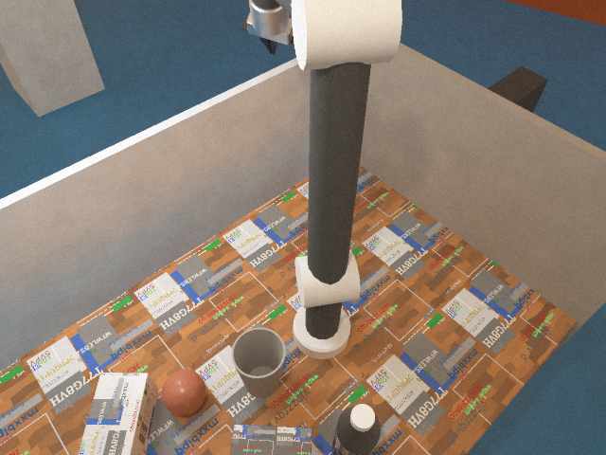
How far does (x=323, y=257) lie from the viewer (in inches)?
24.46

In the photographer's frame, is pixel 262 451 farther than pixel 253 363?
No

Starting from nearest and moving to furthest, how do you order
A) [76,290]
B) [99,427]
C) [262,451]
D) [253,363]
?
[262,451], [99,427], [253,363], [76,290]

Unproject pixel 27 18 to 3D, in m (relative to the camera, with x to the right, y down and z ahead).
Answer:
(-1.109, -0.841, 1.926)

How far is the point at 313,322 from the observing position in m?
0.757

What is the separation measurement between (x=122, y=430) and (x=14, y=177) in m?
1.665

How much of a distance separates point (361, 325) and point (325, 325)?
118 mm

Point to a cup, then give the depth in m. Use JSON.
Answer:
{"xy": [259, 360], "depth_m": 0.781}

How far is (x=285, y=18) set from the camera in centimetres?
83.5

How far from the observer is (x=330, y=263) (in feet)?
2.067

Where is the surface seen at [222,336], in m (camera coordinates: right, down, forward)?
(-0.139, 0.189, 0.832)

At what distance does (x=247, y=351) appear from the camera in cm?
74.5

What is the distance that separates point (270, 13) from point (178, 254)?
0.560 metres

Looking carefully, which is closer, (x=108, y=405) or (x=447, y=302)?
(x=108, y=405)

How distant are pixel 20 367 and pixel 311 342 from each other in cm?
48.3

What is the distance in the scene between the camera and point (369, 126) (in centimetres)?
101.2

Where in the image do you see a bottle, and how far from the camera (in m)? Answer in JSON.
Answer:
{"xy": [356, 431], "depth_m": 0.605}

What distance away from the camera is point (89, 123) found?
217.8 centimetres

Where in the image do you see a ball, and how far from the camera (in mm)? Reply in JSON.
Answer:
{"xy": [184, 391], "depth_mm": 705}

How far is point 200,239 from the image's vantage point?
3.655 ft
